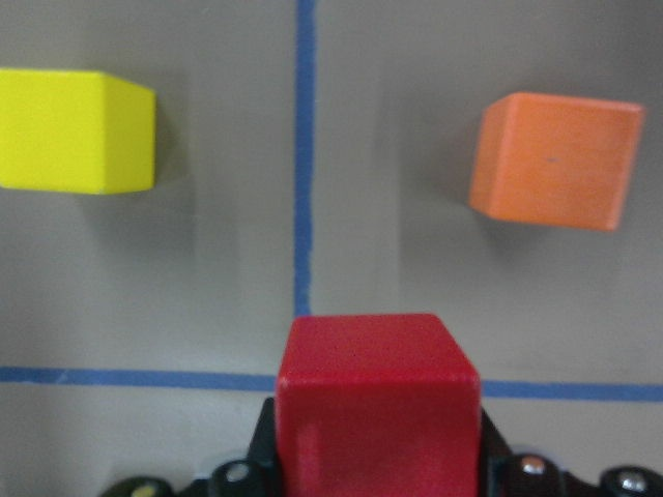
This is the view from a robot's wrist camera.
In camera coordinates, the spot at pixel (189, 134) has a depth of 242 mm.
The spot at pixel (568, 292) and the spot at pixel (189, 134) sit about 207 mm from each other.
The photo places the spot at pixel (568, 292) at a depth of 240 mm.
